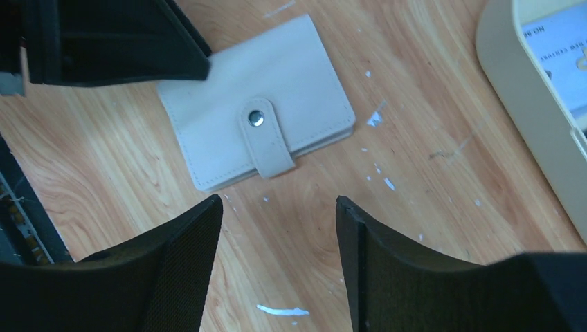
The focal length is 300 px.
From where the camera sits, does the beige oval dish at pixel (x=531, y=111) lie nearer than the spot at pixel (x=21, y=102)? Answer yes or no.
yes
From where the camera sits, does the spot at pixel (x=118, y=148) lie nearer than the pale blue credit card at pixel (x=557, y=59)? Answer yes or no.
no
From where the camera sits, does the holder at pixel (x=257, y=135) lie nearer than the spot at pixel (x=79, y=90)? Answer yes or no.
yes
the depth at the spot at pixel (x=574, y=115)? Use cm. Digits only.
16.6
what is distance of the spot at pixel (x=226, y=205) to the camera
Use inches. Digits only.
7.7
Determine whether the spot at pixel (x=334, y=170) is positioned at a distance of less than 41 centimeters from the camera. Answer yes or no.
yes
